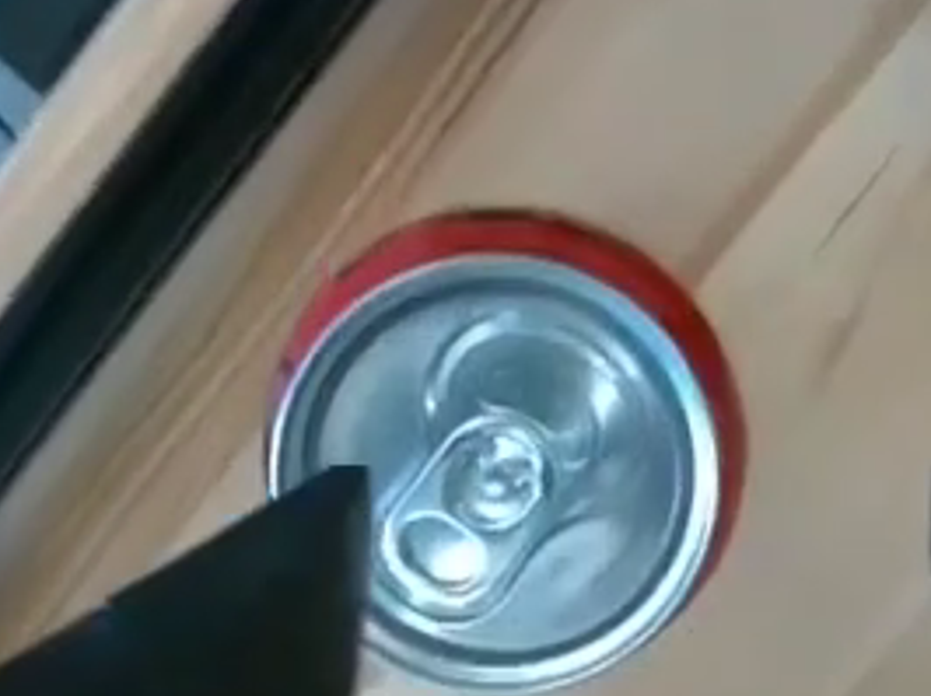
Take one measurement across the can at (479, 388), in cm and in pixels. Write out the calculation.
Actual span ~ 5.7 cm
Opposite edges: (386, 236), (639, 647)
Span in pixels = sqrt((639 - 386)**2 + (647 - 236)**2) = 483 px
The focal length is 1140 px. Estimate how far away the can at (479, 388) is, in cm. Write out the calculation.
Distance from the camera = focal length * actual span / span in pixels = 1140 * 5.7 / 483 = 13.5 cm
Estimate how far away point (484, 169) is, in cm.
24.7
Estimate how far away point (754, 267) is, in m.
0.248
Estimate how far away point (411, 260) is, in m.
0.133
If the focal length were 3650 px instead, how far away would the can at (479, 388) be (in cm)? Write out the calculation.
Distance from the camera = focal length * actual span / span in pixels = 3650 * 5.7 / 483 = 43.1 cm
